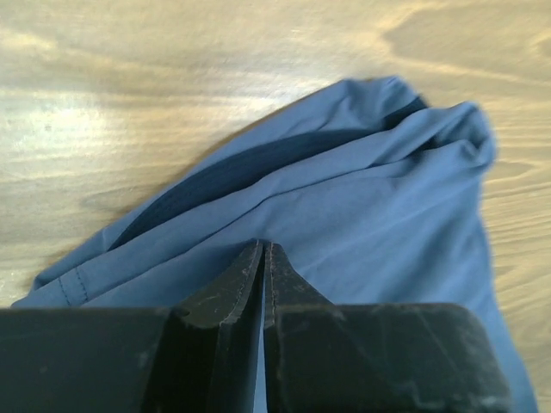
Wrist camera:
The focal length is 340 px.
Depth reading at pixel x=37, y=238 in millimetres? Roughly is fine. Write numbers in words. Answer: one hundred thirty-five millimetres
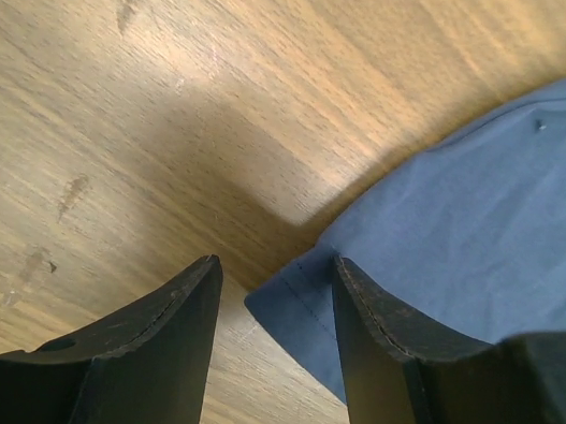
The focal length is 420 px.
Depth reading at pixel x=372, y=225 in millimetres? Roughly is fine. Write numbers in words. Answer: one hundred sixty millimetres
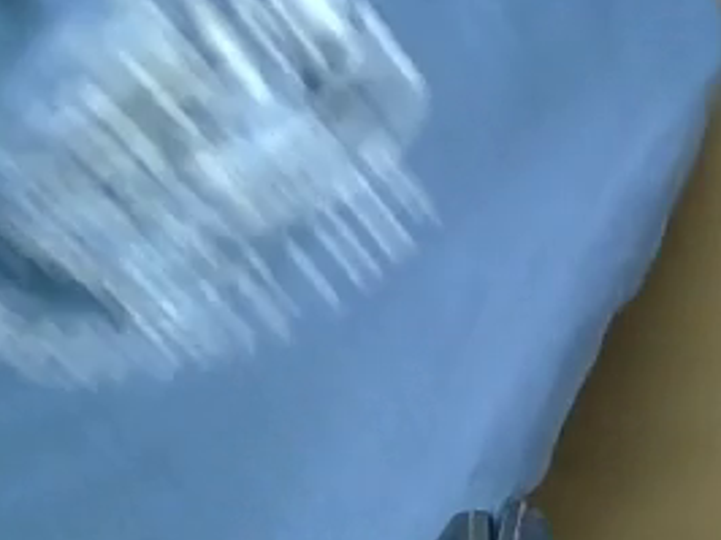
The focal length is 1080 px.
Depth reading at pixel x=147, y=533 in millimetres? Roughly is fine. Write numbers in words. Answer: four hundred fourteen millimetres
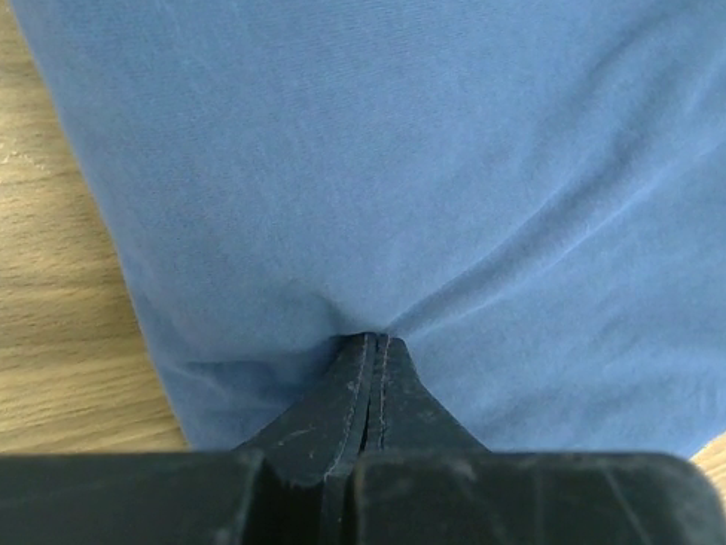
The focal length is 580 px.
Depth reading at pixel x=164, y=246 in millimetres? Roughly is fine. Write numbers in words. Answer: one hundred twenty millimetres
